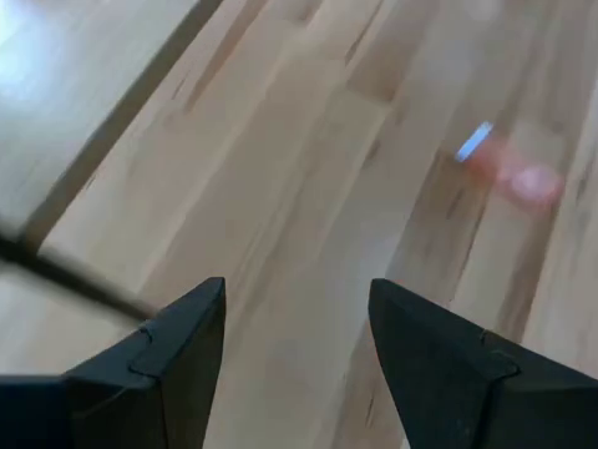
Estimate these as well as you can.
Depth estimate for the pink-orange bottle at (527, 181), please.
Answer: About 266 millimeters.
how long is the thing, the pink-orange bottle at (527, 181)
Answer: About 73 millimeters.
